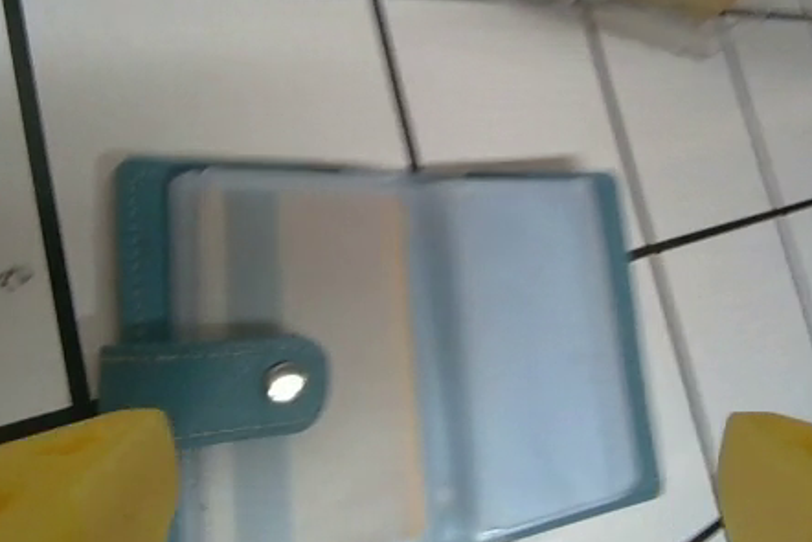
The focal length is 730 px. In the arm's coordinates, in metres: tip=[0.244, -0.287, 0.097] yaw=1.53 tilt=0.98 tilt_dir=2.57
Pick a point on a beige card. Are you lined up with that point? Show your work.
Beige card: at (338, 342)
Spot straight below the gripper: (227, 438)
Offset right in the image: about 0.027 m
Offset up in the image: about 0.022 m
Image right, in the arm's axes = (cos(yaw), sin(yaw)) = (cos(1.53), sin(1.53)) = (0.041, 0.999)
Image up, in the arm's axes = (-sin(yaw), cos(yaw)) = (-0.999, 0.041)
Move = offset right * image right + offset up * image up = 0.027 * (0.041, 0.999) + 0.022 * (-0.999, 0.041) = (-0.021, 0.028) m
Goal = tip + move = (0.244, -0.287) + (-0.021, 0.028) = (0.223, -0.259) m
Distance to move = sqrt((-0.021)^2 + 0.028^2) = 0.035 m
Lined up (within 0.02 m)? 0.035 >= 0.02, so no
